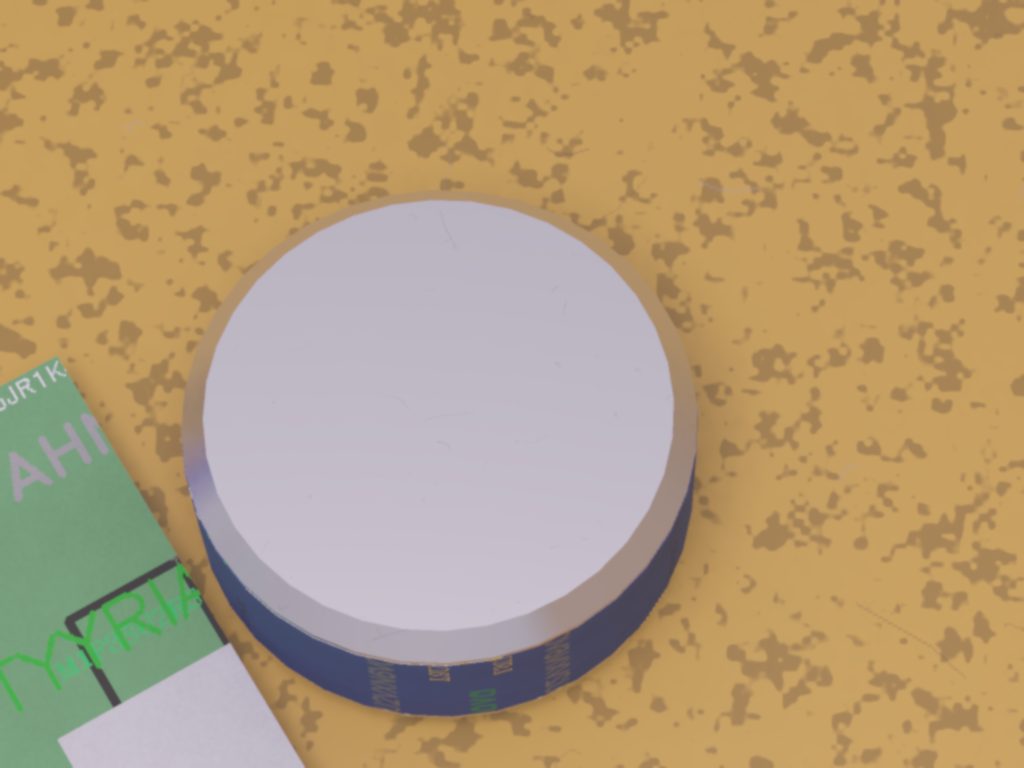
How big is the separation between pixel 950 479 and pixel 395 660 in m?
0.11

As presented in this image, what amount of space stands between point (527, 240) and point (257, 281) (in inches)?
1.79

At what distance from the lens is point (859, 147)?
625mm

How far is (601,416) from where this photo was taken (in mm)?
566

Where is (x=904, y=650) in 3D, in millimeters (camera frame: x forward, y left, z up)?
(585, -66, -45)

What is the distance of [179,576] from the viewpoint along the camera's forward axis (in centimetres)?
58.3

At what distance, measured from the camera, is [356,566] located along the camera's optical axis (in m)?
0.56

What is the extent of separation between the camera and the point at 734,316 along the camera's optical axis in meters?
0.61

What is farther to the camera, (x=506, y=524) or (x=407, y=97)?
(x=407, y=97)

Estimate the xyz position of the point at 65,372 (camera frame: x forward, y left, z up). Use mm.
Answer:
(599, 77, 2)

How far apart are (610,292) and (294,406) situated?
0.183ft

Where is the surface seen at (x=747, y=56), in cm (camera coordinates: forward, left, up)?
(63.3, -4.3, 6.0)

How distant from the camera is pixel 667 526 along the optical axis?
1.842 ft

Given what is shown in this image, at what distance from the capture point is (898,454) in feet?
1.97

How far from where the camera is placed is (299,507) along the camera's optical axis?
0.56m

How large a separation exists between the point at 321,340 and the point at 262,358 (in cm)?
1.0

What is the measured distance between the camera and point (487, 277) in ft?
1.89

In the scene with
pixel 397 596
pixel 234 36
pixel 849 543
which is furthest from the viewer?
pixel 234 36

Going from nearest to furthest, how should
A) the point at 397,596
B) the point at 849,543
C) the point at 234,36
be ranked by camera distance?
the point at 397,596 → the point at 849,543 → the point at 234,36

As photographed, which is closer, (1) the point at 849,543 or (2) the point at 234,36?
(1) the point at 849,543

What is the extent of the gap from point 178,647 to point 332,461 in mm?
43

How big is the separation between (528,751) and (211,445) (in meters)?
0.07
